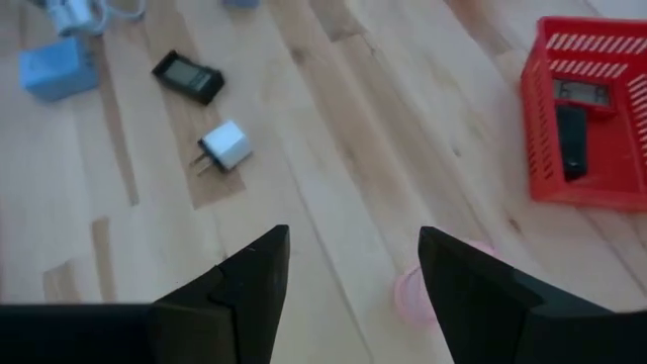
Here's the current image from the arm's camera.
Estimate the straight-line distance from the gripper tips to the white plug block @ (224, 147). (Unit: mm) -> 188 mm
What left-right and up-down translation of the end effector aligns it with the flat black rectangle @ (187, 77), leaving depth alone? (Unit: mm) -> left by 143 mm, then up by 41 mm
How far in front of the end effector tip, along its axis, is the flat black rectangle @ (187, 77)? (Unit: mm) -> 235 mm
